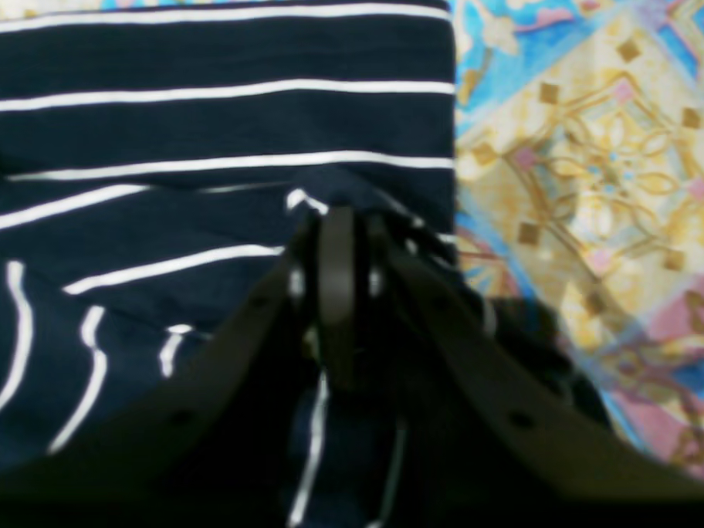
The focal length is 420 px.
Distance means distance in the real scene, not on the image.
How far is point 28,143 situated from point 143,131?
42 mm

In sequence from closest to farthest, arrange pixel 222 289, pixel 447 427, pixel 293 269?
pixel 447 427
pixel 293 269
pixel 222 289

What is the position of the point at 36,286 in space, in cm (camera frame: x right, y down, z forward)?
(-10.0, 0.7, 13.3)

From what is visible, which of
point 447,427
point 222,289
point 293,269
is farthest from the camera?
point 222,289

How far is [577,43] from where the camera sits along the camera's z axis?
0.511ft

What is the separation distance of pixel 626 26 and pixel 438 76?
0.073 m

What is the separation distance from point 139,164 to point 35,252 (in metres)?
0.044

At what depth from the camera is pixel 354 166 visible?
0.491 feet

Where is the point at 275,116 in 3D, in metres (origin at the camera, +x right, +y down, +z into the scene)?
(-0.027, -0.053, 0.151)

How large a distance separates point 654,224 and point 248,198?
5.66 inches

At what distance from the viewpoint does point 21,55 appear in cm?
15.2

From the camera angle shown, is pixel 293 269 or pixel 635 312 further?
pixel 635 312

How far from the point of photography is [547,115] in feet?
0.505

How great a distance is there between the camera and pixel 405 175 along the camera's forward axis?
15.0cm

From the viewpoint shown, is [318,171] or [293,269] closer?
[293,269]

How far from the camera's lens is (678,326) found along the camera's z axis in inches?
5.90

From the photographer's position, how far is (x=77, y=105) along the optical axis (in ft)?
0.496

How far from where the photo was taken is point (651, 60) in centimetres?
15.6

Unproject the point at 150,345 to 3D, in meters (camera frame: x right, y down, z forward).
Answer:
(-0.063, 0.025, 0.131)

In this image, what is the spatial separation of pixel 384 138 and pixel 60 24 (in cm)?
12.6

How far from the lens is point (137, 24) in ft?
0.504

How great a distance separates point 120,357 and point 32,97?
10.2cm

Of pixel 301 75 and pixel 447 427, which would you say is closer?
pixel 447 427
